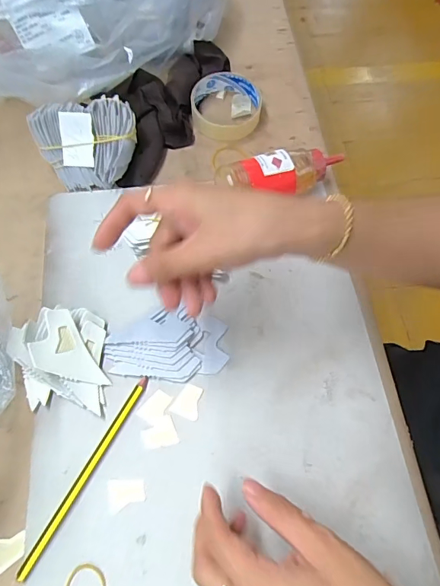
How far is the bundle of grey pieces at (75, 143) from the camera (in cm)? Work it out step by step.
Opposite edges: (28, 126), (136, 126)
Actual size across the view ≈ 11.5 cm
Size in the image = 136 - 28 = 108 px
Focal length ≈ 420 px
Distance = focal length × actual size / size in the image = 420 × 11.5 / 108 = 44.7 cm
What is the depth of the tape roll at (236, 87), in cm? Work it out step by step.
Opposite edges: (191, 107), (261, 107)
Actual size across the view ≈ 8.5 cm
Size in the image = 261 - 191 = 70 px
Distance = focal length × actual size / size in the image = 420 × 8.5 / 70 = 51.0 cm
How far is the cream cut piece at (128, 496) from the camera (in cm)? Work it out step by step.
Opposite edges: (107, 496), (145, 496)
Actual size across the view ≈ 3.0 cm
Size in the image = 145 - 107 = 38 px
Distance = focal length × actual size / size in the image = 420 × 3.0 / 38 = 33.2 cm
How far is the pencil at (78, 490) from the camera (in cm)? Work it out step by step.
Opposite edges: (146, 377), (18, 581)
Actual size across the view ≈ 19.3 cm
Size in the image = √((146 - 18)² + (581 - 377)²) = 241 px
Distance = focal length × actual size / size in the image = 420 × 19.3 / 241 = 33.6 cm
